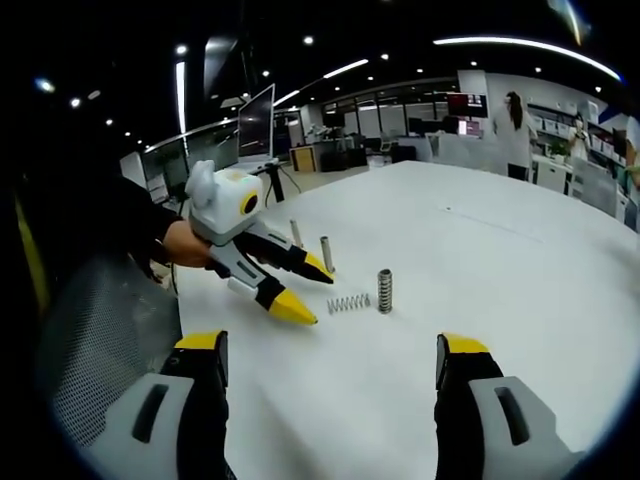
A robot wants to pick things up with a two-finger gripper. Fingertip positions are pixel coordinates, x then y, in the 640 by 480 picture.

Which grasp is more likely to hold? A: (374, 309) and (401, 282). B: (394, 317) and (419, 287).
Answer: A

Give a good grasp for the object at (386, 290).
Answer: [[376, 302], [393, 285]]

